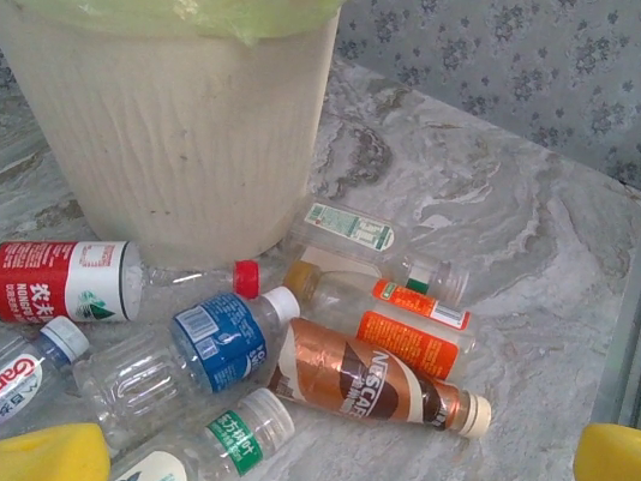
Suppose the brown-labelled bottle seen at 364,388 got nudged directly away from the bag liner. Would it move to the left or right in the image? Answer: Right.
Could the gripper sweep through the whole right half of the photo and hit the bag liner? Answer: No.
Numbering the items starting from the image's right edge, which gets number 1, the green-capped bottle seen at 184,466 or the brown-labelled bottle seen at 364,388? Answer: The brown-labelled bottle.
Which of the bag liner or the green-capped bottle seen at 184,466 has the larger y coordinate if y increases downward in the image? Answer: The green-capped bottle.
